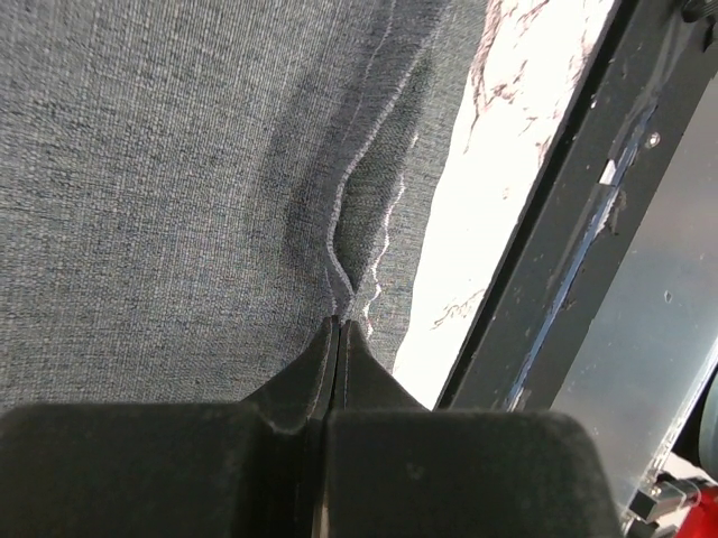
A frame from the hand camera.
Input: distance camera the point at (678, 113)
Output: 30.9 centimetres, roughly.
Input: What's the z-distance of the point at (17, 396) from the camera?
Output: It's roughly 12.9 centimetres from the lens.
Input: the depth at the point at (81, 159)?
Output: 11.7 centimetres, roughly.
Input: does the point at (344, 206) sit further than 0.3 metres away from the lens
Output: no
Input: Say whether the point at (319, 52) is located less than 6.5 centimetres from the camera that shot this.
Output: no
